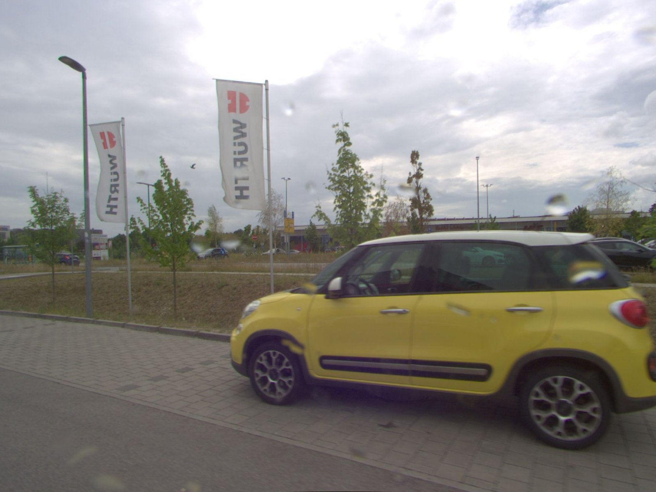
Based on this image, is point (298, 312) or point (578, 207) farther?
point (578, 207)

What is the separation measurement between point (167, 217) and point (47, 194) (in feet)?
23.6

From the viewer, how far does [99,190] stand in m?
16.7

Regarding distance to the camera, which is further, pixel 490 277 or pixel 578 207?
pixel 578 207

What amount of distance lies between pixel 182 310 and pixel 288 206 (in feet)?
103

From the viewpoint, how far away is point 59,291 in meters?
19.5

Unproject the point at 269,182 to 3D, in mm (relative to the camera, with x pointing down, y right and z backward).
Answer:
(-1951, -1864, -13008)

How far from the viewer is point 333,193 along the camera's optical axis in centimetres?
1076

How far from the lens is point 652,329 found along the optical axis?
2.88 metres

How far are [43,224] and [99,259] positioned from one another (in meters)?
24.7

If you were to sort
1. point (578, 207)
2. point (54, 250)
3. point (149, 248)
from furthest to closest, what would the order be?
point (578, 207), point (54, 250), point (149, 248)

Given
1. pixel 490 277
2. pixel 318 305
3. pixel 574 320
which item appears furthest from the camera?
pixel 318 305

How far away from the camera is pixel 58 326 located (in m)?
8.99

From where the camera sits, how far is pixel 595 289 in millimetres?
3028

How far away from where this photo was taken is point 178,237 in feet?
46.1

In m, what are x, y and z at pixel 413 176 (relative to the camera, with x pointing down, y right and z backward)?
(-3.23, 4.15, -19.39)

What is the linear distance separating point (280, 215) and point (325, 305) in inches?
1740

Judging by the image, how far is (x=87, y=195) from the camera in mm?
10166

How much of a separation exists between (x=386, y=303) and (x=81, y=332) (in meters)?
7.24

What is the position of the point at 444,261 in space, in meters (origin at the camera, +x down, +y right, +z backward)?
(0.13, 1.04, -3.56)

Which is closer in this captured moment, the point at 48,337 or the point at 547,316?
the point at 547,316

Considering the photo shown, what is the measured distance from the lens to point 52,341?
289 inches

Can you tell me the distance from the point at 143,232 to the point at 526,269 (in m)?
13.2
